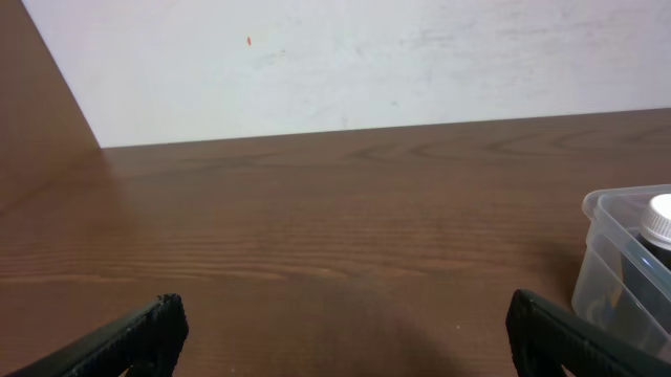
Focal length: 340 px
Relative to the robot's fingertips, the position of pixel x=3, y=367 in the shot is lower.
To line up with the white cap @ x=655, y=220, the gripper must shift right.
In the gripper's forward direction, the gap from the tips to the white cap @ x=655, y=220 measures 9.7 cm.
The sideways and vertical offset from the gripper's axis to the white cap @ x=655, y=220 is 18.5 cm to the right and 3.0 cm down.
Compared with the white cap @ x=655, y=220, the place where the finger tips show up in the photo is lower.
